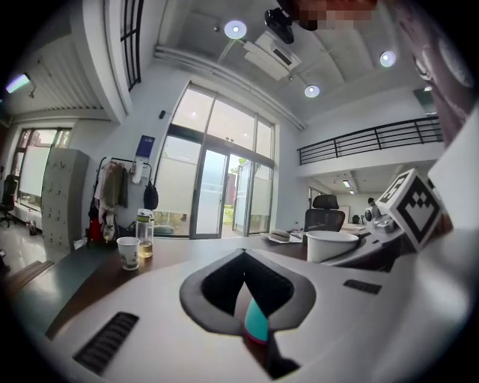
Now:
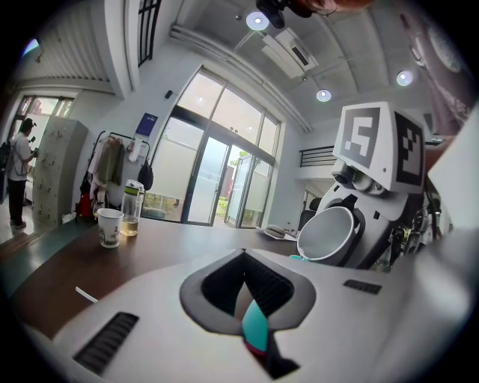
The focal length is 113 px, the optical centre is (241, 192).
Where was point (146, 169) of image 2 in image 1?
[150, 189]
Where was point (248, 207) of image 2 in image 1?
[253, 213]
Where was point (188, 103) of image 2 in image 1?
[183, 120]
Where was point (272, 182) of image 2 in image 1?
[274, 185]
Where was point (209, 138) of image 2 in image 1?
[207, 151]
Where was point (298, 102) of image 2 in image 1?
[288, 102]
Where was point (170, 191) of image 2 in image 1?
[176, 207]
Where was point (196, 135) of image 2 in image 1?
[194, 149]
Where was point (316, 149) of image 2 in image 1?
[313, 145]
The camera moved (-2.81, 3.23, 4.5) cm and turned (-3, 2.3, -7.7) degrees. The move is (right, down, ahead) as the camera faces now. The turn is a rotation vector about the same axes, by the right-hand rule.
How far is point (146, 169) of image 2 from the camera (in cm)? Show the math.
Same point in image 1: (150, 189)
Lens distortion: too large to triangulate
Estimated depth ≈ 147.3 cm
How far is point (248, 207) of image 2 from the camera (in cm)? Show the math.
Same point in image 1: (253, 213)
Lens distortion: small
Without the rotation = (253, 213) rotated by (3, -2.3, 7.7) degrees = (246, 208)
Parallax in x = 246 - 248 = -2 px, too small to triangulate
Estimated depth ≈ 345.4 cm
